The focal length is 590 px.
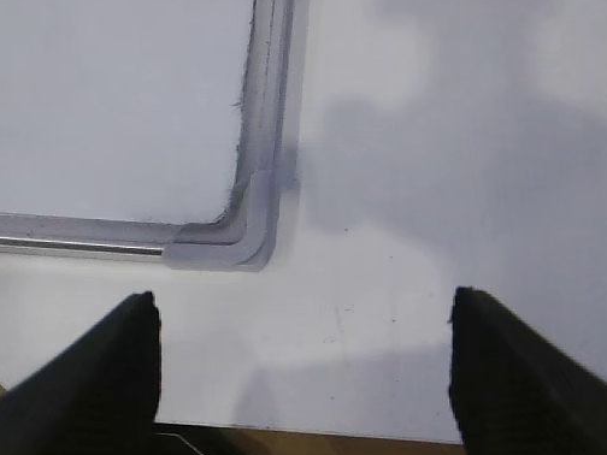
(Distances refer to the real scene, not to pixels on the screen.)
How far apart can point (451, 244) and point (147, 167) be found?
157 millimetres

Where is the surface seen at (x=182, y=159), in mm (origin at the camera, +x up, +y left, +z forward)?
(35, 62, 300)

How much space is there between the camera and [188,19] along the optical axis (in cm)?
32.4

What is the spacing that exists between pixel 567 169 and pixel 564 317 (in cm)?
7.6

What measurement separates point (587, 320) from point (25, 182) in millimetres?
281

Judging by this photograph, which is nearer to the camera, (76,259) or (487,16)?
(76,259)

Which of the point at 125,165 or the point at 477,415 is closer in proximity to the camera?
the point at 477,415

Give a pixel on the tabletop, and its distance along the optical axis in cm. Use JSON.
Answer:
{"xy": [463, 119], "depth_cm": 31.1}

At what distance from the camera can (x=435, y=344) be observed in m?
0.28

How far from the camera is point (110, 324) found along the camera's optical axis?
10.3 cm

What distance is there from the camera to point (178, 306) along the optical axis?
11.14 inches

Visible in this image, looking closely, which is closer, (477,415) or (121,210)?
(477,415)

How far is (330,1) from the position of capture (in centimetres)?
33.1

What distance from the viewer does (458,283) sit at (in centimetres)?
28.8

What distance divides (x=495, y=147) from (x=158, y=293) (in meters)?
0.19

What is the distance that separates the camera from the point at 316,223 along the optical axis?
0.30 metres

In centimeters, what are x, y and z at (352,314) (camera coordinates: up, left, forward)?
(-4.2, -2.3, 28.4)

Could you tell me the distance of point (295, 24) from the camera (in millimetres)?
326
